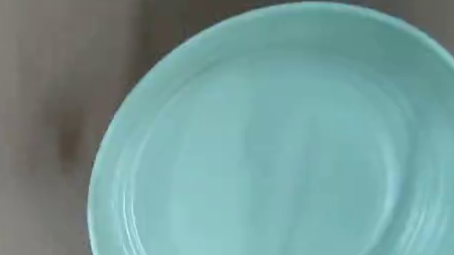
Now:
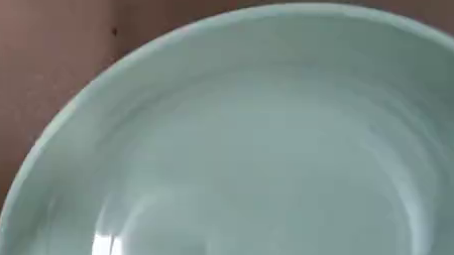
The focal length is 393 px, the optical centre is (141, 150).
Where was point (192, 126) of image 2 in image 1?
[308, 95]
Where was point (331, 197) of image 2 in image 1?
[400, 155]
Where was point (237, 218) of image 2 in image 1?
[331, 165]
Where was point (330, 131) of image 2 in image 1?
[405, 107]
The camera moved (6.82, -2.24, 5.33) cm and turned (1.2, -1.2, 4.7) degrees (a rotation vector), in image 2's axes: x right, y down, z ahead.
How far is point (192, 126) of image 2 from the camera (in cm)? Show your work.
In image 1: (308, 95)
Lens distortion: small
Corrected for the turn = (308, 95) rotated by (-1.2, 1.2, -4.7) degrees = (312, 89)
Parallax in x = 312 − 192 = 120 px
Pixels from centre = 312 − 141 = 171 px
Depth = (focal length × move right − pixels from centre × move ahead) / parallax = (393 × 6.82 − 171 × 5.33) / 120 = (2680.26 − 911.43) / 120 = 1768.83 / 120 = 14.7 cm
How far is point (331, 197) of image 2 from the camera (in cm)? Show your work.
In image 1: (400, 155)
Lens distortion: small
Corrected for the turn = (400, 155) rotated by (-1.2, 1.2, -4.7) degrees = (412, 141)
Parallax in x = 412 − 331 = 81 px
Pixels from centre = 412 − 141 = 271 px
Depth = (focal length × move right − pixels from centre × move ahead) / parallax = (393 × 6.82 − 271 × 5.33) / 81 = (2680.26 − 1444.43) / 81 = 1235.83 / 81 = 15.3 cm
